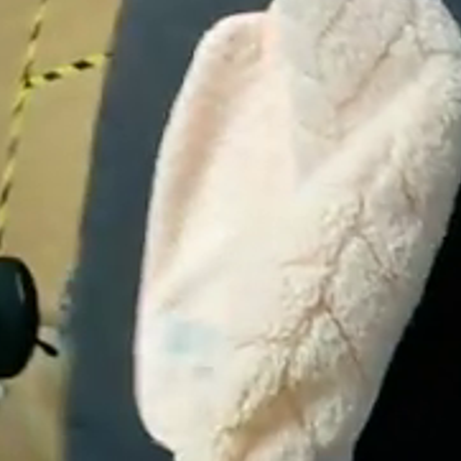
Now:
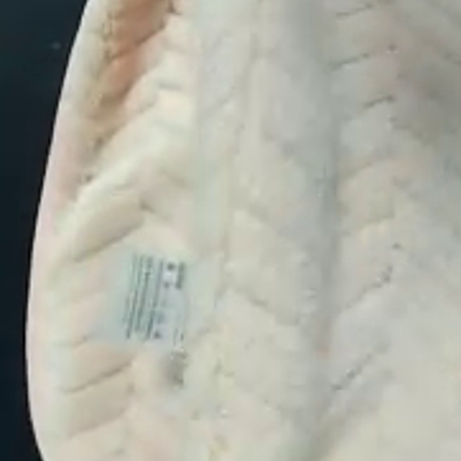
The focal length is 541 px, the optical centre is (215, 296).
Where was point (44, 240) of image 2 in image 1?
[144, 297]
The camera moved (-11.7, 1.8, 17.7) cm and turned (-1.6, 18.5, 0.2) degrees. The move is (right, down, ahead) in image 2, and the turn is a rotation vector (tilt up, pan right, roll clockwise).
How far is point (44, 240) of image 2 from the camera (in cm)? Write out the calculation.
Same point in image 1: (144, 297)
Lens distortion: too large to triangulate
Estimated depth ~ 19.4 cm
